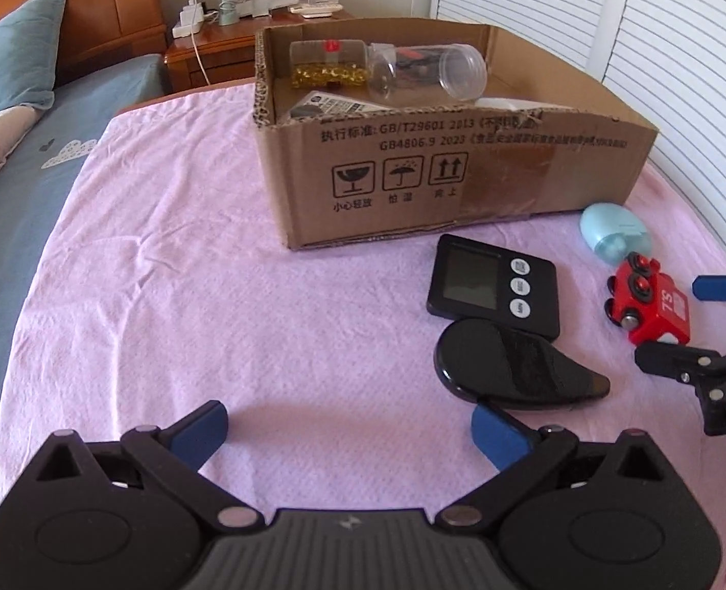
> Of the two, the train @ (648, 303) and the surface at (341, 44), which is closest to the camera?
the train @ (648, 303)
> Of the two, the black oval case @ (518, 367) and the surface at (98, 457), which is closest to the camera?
the surface at (98, 457)
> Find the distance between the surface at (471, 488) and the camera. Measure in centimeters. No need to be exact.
about 13 cm
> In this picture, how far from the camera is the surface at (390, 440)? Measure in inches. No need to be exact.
about 6 in
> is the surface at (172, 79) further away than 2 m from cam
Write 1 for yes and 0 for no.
0
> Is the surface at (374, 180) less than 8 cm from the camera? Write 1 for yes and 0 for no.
0
